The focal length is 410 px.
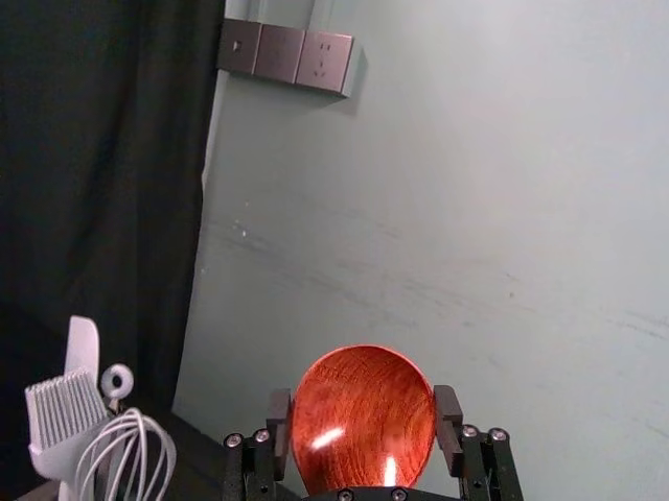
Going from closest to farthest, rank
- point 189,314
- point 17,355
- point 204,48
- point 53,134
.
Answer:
point 17,355 → point 53,134 → point 204,48 → point 189,314

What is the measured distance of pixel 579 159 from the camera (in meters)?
0.563

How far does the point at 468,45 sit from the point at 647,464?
2.144 ft

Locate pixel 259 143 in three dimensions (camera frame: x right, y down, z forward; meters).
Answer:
(-0.141, -0.206, 0.783)

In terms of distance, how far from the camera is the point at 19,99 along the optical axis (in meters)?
0.611

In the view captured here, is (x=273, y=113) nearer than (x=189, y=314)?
Yes

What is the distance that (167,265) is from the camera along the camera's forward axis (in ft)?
2.765

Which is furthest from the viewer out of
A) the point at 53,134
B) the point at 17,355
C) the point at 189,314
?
the point at 189,314

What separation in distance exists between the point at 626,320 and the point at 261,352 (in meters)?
0.628

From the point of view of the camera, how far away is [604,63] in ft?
1.761

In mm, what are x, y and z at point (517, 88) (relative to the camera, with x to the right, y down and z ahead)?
(263, -234, 585)

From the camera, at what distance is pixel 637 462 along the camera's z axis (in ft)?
1.904

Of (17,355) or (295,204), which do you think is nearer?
(17,355)

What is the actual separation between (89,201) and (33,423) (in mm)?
641

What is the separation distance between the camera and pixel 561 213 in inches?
22.88

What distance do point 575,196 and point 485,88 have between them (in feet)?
0.665

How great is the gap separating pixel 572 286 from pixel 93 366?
0.597 metres

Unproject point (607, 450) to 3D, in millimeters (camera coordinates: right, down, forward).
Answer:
(399, 291, 594)

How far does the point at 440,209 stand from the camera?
653 millimetres

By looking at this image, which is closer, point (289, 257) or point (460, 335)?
point (460, 335)

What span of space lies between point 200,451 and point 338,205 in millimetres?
434

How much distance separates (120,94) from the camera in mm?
709

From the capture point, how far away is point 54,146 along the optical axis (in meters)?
0.666
